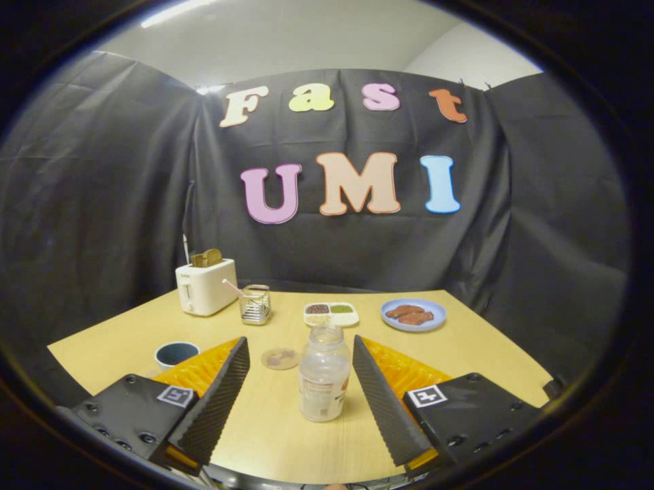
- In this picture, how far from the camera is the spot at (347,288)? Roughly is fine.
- Somewhere near 95 cm.
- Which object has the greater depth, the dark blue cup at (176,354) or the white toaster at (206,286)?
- Looks like the white toaster.
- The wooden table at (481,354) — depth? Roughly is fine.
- 34 cm, roughly.
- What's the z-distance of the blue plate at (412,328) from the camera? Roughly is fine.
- Roughly 48 cm from the viewpoint.
